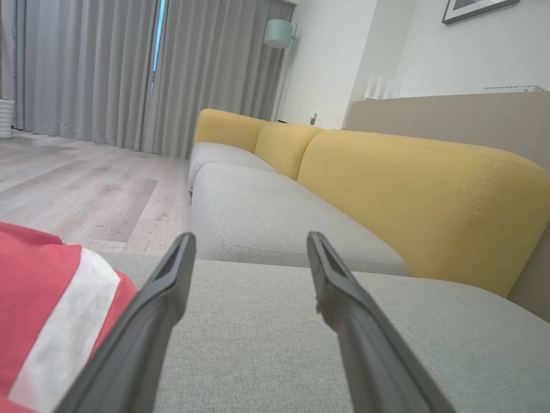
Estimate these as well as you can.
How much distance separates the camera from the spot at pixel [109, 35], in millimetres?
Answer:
Depth: 2897 mm.
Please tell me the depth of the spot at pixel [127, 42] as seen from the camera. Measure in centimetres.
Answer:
Around 296.4 cm.
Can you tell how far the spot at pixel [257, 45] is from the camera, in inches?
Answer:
I'd estimate 132.6 in.
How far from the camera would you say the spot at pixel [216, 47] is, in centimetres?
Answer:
Depth: 325.1 cm.
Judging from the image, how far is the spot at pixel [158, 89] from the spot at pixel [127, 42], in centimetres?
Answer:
The distance is about 56.4 cm.
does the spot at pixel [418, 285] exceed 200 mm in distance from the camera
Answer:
yes
